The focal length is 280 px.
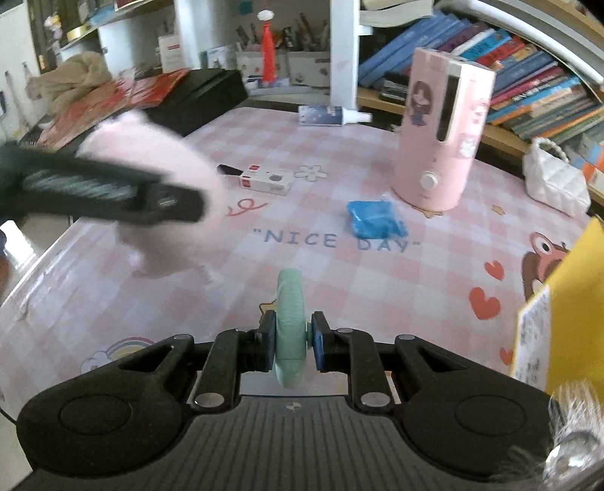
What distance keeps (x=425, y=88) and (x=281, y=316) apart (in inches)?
8.93

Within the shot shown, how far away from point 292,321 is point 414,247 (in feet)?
0.550

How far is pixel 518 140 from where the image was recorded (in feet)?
1.167

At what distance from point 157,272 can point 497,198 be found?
0.394 meters

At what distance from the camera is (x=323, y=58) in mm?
518

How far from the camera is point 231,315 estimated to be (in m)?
0.207

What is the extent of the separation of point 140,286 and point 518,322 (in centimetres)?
33.5

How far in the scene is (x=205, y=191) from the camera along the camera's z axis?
154 millimetres

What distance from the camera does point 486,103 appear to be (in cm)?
18.8

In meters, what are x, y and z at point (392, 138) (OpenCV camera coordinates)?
(0.158, -0.175, 0.397)

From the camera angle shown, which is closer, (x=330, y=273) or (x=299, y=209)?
(x=330, y=273)

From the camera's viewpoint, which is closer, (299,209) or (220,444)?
(220,444)

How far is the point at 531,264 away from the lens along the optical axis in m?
0.224

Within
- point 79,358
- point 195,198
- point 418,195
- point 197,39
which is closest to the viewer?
point 195,198

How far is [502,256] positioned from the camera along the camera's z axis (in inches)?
9.22

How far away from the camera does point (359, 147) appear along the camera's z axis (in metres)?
0.377

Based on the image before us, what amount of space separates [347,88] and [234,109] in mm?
229

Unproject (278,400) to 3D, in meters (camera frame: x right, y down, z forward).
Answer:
(-0.003, 0.032, 0.055)

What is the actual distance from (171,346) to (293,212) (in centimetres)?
21.5

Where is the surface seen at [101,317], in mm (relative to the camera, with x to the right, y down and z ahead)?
(-166, 58, 203)

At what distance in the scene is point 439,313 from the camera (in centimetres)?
19.9

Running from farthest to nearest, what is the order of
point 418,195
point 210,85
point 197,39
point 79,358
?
point 197,39
point 210,85
point 418,195
point 79,358

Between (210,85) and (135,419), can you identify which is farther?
(210,85)
